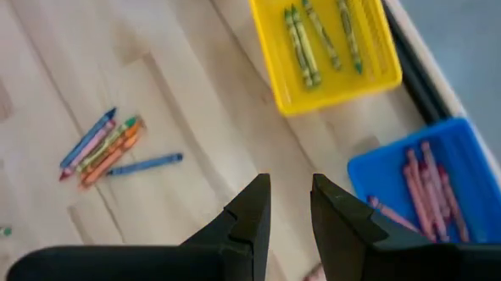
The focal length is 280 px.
Suppose the image is mirrored so that its top and bottom trade places. Is the blue bin located at (375, 168) then on the left or right side? Right.
Trimming the image upward from its lower edge, which of the yellow-green crayon located at (357, 52) or the red crayon located at (447, 188) is the last to be trimmed off? The yellow-green crayon.
For someone being photographed and looking back at this camera, is the red crayon located at (447, 188) on their left or right? Left.
If my eyes are on the red crayon located at (447, 188) and I'm where the camera is, should I glance left or right to spot the yellow-green crayon located at (357, 52)? Left.
